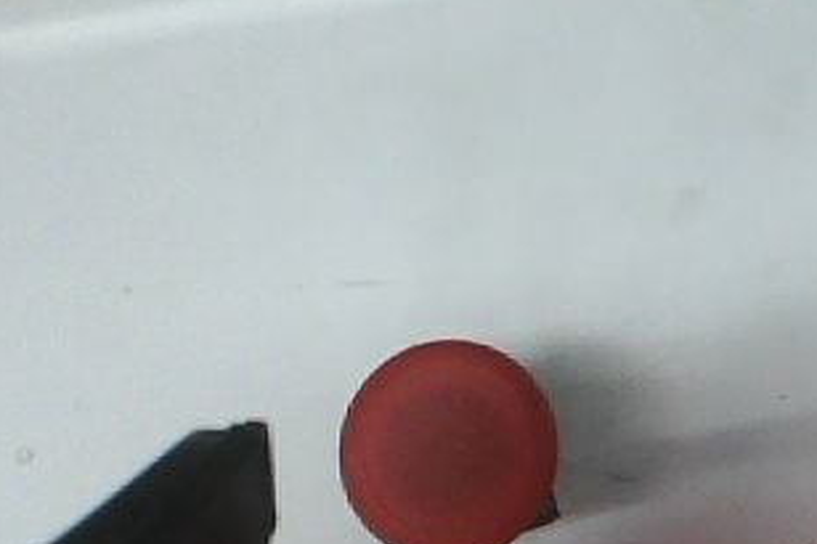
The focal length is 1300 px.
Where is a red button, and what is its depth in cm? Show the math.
Pixel: (452, 447)
Edge pixels: (340, 451), (555, 451)
Apparent size = 555 - 340 = 215 px
Actual size ~ 3.7 cm
Depth = focal length * actual size / apparent size = 1300 * 3.7 / 215 = 22.4 cm
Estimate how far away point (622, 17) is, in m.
0.324
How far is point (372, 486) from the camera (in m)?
0.224
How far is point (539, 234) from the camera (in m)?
0.310
